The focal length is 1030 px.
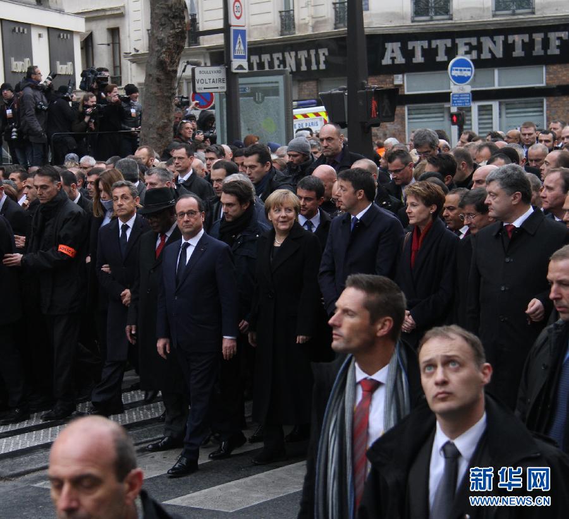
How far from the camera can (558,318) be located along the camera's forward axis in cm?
570

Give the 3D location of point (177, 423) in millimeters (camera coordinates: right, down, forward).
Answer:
(-884, 1354, 8531)

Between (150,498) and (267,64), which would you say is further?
(267,64)

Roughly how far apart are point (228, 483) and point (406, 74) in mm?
30991

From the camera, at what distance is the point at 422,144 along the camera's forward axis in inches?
471

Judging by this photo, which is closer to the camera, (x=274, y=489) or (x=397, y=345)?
(x=397, y=345)

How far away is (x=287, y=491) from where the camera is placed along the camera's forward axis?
720cm

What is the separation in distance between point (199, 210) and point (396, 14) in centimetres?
3020

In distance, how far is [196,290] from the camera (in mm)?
7980

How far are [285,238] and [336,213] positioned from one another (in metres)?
1.49

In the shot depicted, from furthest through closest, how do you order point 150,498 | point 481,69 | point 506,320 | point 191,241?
point 481,69, point 191,241, point 506,320, point 150,498

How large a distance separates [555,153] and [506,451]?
726 centimetres

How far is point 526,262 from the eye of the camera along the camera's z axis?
21.8 ft

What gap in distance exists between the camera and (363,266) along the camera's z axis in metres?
8.02

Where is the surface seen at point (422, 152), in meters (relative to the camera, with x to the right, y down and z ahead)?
(1.61, -1.25, 12.02)

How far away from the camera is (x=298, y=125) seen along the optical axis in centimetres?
2477

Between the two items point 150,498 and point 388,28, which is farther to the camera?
point 388,28

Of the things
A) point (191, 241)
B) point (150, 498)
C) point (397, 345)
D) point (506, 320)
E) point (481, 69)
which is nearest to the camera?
point (150, 498)

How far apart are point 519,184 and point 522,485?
3651 millimetres

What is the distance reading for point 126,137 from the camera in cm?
1862

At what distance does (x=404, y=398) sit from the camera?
4.36 meters

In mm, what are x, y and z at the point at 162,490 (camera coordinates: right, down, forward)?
(-868, 1644, 7336)

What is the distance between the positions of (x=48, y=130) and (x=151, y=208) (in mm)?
10452
